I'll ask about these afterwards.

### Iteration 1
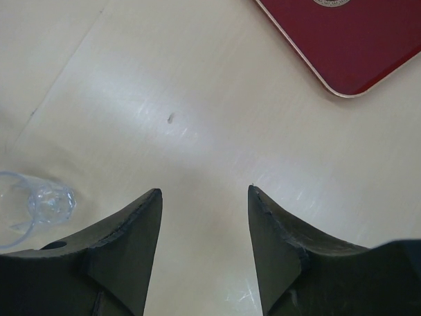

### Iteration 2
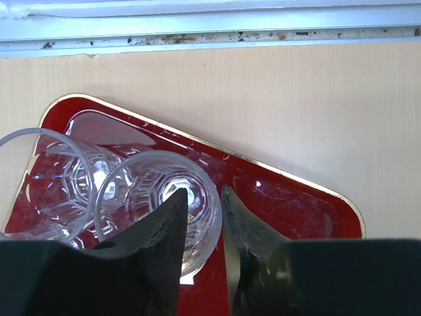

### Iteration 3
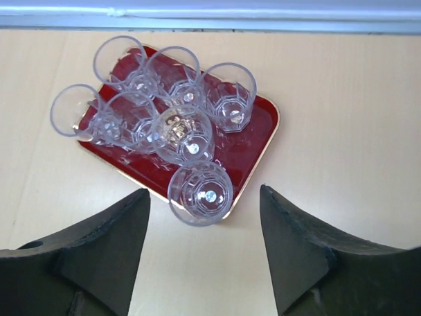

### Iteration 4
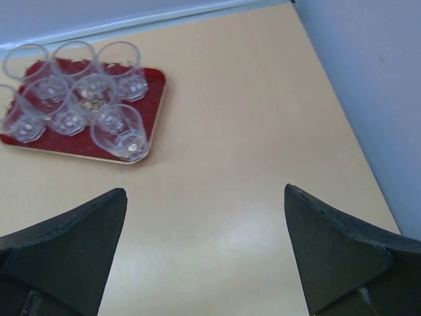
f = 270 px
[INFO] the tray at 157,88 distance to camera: 0.443 m
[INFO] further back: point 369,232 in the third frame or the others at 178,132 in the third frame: the others at 178,132 in the third frame
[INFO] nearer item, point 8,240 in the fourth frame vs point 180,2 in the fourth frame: point 8,240 in the fourth frame
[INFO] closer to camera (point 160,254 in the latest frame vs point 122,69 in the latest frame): point 160,254 in the latest frame
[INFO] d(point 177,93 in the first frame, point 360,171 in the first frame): 0.206 m
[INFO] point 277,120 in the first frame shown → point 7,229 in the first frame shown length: 0.314 m
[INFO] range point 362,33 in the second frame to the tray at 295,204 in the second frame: 0.143 m
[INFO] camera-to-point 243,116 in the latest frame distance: 0.418 m
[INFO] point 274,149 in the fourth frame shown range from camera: 0.394 m
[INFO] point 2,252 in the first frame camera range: 0.300 m
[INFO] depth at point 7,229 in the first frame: 0.298 m
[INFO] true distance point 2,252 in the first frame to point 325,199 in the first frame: 0.351 m
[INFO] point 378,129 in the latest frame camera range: 0.380 m
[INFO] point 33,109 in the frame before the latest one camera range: 0.409 m
